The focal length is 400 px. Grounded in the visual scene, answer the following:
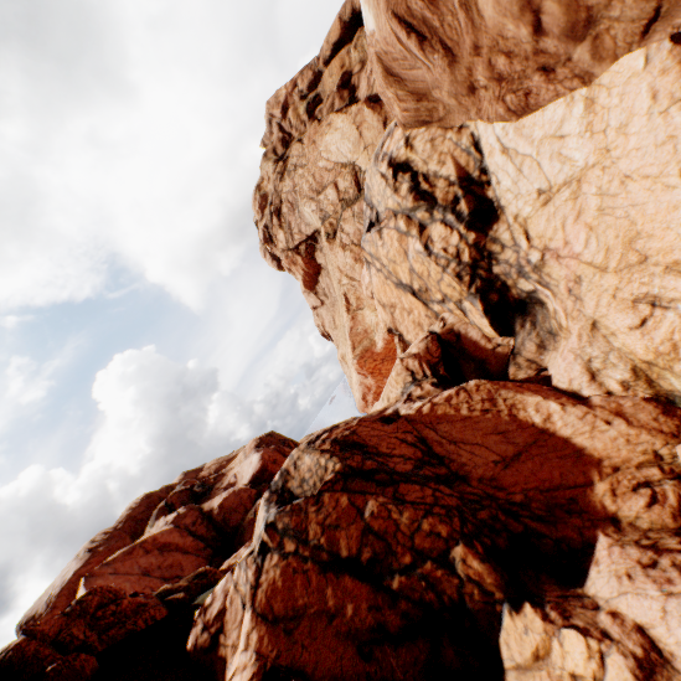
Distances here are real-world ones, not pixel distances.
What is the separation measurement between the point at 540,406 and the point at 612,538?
10.9 ft

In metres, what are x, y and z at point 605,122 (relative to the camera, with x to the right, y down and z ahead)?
(5.94, -4.88, 8.65)

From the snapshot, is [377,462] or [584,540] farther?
[377,462]

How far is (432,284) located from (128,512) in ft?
187

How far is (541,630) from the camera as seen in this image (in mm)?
5533

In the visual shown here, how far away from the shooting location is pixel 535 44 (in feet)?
29.4

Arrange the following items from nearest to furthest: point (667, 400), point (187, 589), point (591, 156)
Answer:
point (667, 400) → point (591, 156) → point (187, 589)

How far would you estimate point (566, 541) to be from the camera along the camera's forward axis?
21.7ft

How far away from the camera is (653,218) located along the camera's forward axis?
7641mm

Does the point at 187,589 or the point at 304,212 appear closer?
the point at 187,589

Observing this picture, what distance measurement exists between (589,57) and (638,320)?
587 centimetres

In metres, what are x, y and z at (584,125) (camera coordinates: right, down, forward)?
(5.81, -5.09, 9.21)

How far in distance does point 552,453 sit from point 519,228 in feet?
21.2

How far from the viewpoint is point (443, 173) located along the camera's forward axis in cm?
1316

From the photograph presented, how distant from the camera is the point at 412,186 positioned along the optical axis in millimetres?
13906

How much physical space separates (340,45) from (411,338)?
86.8ft

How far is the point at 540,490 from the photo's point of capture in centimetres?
737

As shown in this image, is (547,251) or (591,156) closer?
(591,156)

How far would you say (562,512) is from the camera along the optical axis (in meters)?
6.90

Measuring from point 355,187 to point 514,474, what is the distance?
23.1 metres

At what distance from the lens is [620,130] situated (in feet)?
27.2

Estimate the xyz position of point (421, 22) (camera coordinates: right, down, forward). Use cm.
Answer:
(221, -864, 1069)

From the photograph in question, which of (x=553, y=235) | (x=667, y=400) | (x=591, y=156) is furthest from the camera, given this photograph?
(x=553, y=235)
